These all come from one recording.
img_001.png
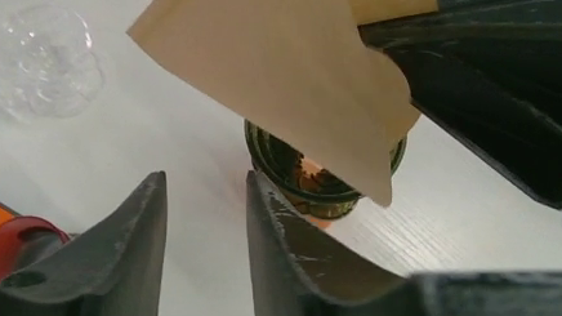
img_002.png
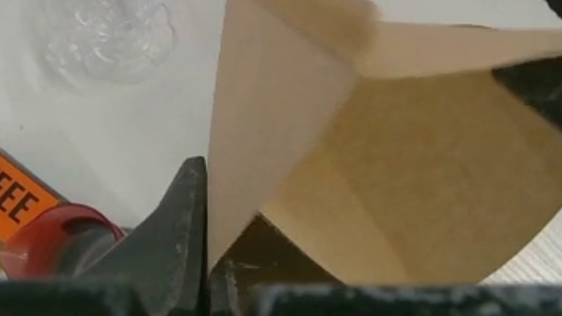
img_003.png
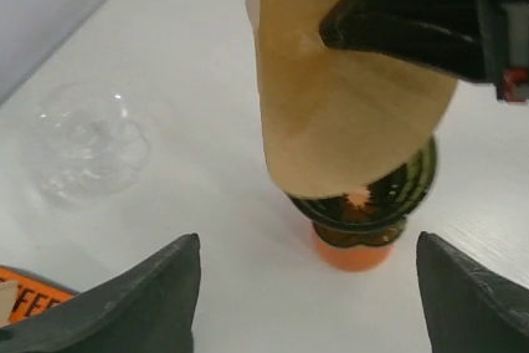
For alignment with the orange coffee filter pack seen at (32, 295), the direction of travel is left.
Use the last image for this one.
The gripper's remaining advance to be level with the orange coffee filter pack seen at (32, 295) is 5.1 in.
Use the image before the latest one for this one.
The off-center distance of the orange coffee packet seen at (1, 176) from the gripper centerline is 6.7 in left.
